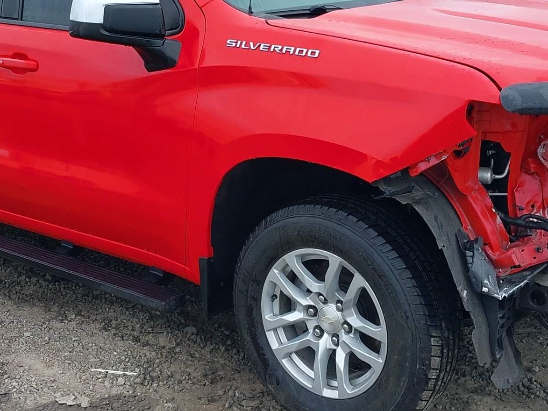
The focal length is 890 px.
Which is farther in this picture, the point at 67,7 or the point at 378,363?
the point at 67,7

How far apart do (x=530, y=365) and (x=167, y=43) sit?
79.2 inches

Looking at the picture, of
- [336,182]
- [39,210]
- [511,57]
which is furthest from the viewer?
[39,210]

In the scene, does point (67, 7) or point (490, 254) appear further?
point (67, 7)

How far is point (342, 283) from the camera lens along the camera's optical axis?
322 centimetres

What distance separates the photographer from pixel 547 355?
3902mm

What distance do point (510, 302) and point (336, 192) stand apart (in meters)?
0.72

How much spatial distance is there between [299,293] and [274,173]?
47cm

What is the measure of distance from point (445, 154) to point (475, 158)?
0.37ft

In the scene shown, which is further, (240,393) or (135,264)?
(135,264)

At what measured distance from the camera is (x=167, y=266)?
143 inches

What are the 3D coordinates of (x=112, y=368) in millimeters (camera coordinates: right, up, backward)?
(-699, -700, -3875)

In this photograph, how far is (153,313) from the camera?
443 centimetres

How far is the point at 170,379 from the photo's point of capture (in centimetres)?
378

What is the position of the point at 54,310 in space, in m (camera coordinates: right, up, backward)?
(-1.10, -0.52, -4.46)

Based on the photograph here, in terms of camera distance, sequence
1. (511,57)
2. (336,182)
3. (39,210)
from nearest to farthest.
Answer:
1. (511,57)
2. (336,182)
3. (39,210)

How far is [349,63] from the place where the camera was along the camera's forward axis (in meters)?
2.91

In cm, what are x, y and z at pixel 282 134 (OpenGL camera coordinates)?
(3, 25, -304)

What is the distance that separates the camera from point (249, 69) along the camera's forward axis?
3.12 m

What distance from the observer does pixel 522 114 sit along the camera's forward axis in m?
2.74

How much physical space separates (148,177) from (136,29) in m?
0.62

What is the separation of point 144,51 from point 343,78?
862mm

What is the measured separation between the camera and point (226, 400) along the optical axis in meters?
3.62
